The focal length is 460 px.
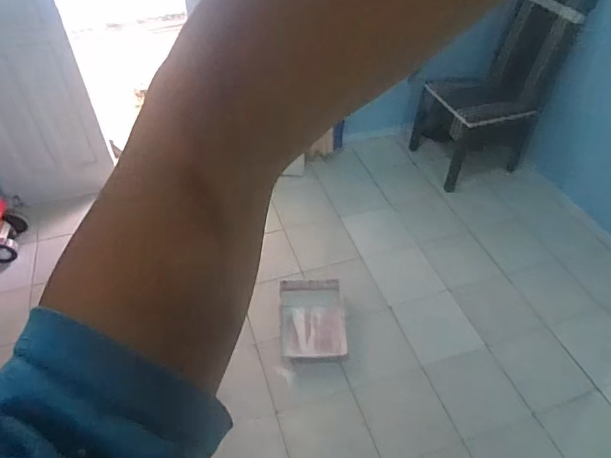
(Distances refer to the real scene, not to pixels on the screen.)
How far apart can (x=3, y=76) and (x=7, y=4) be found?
299mm

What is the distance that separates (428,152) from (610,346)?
130.8 centimetres

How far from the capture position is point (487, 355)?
1.898m

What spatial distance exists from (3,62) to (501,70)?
237.2 cm

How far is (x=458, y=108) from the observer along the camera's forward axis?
250.6 centimetres

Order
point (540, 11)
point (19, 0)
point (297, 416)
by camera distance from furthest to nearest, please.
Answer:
point (540, 11)
point (19, 0)
point (297, 416)

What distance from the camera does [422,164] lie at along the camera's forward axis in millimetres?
2631

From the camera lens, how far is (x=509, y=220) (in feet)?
7.696

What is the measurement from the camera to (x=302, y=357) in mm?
1859

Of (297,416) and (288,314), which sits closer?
(297,416)

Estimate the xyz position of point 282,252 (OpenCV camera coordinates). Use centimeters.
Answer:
(-11.3, 11.3, 224.2)

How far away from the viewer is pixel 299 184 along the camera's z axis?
2.557m

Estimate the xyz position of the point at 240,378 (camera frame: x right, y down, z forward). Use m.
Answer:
(-0.253, 0.580, 1.772)

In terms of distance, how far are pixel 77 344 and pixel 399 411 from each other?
1.702 m

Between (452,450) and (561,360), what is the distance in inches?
28.52

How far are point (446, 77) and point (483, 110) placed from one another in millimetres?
268

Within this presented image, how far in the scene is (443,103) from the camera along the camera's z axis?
8.286 feet

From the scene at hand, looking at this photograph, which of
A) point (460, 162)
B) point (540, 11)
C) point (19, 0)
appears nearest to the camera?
point (19, 0)

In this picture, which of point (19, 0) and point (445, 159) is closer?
point (19, 0)

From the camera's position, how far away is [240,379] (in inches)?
69.72

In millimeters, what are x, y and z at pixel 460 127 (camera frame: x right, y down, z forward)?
(844, -551, 2494)

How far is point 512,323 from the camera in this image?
84.28 inches

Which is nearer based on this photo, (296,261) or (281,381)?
(281,381)
